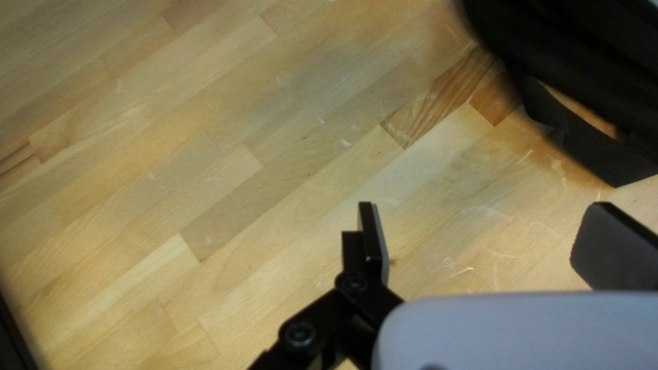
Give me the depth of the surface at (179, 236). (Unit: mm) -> 251
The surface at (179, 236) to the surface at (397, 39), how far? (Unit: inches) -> 8.8
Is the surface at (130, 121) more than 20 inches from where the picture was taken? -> No
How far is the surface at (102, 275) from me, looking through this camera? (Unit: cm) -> 24.7
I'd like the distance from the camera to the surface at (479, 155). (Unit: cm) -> 25.4
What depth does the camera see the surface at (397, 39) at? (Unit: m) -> 0.285
